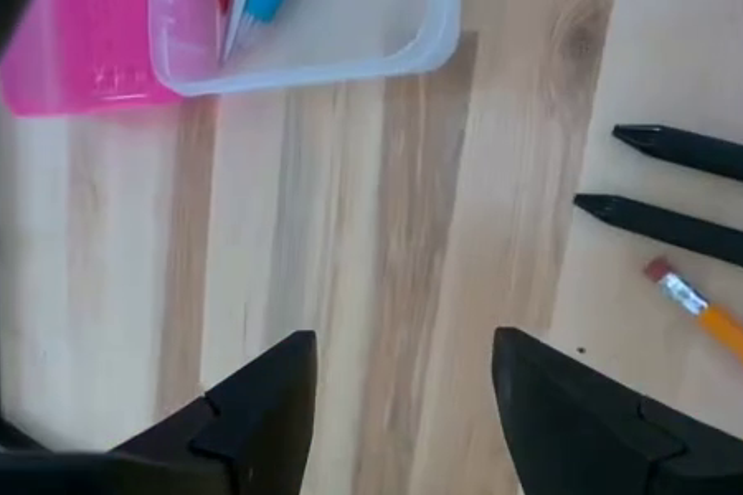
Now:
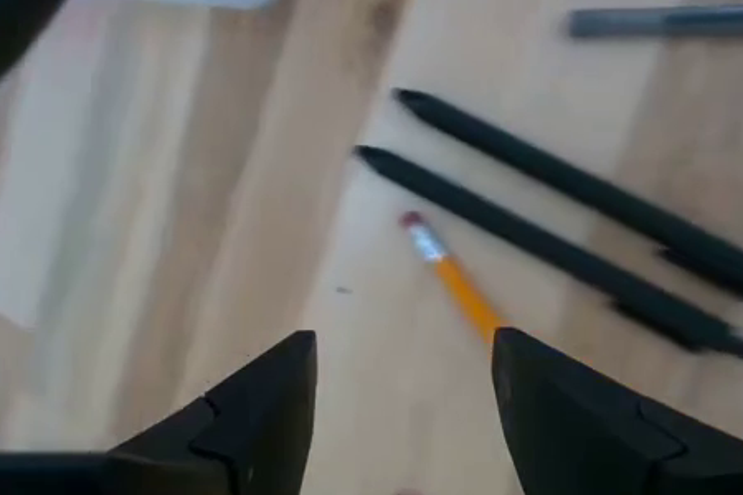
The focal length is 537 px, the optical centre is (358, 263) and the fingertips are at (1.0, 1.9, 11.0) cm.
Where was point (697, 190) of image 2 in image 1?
out of view
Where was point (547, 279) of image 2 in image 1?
out of view
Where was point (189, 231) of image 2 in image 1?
[397, 306]
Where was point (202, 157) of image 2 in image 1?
[399, 229]
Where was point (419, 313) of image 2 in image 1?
[682, 372]
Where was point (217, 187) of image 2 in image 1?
[419, 258]
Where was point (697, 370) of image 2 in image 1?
out of view
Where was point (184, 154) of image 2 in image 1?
[378, 227]
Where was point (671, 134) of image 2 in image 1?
out of view
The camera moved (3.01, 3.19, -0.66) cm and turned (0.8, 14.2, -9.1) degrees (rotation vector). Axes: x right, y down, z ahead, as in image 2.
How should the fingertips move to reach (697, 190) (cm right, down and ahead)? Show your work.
Same point in image 1: out of view, so can't triangulate
Depth ≈ 16.8 cm
Right of the camera = (x - centre x) · depth / focal length = (697 - 358) · 16.8 / 537 = 10.6 cm
Down from the camera = (y - centre y) · depth / focal length = (190 - 263) · 16.8 / 537 = -2.3 cm
From the fingertips = (right, down, depth) - fingertips = (10.6, -2.3, 16.8) - (1.0, 1.9, 11.0) = (9.6, -4.2, 5.8) cm
Would the fingertips close on that exact spot? no
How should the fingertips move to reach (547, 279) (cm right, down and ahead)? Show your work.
Same point in image 1: out of view, so can't triangulate
Depth ≈ 18.3 cm
Right of the camera = (x - centre x) · depth / focal length = (547 - 358) · 18.3 / 537 = 6.4 cm
Down from the camera = (y - centre y) · depth / focal length = (279 - 263) · 18.3 / 537 = 0.5 cm
From the fingertips = (right, down, depth) - fingertips = (6.4, 0.5, 18.3) - (1.0, 1.9, 11.0) = (5.4, -1.4, 7.3) cm
Would the fingertips close on that exact spot? no
